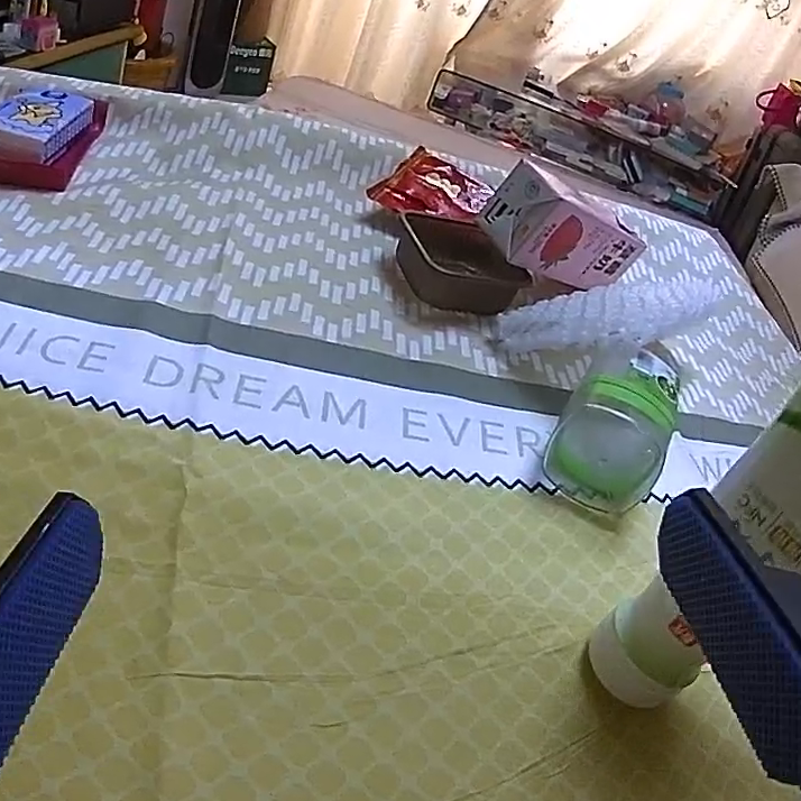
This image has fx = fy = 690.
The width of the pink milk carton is 5 centimetres.
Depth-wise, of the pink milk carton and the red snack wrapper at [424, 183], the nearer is the pink milk carton.
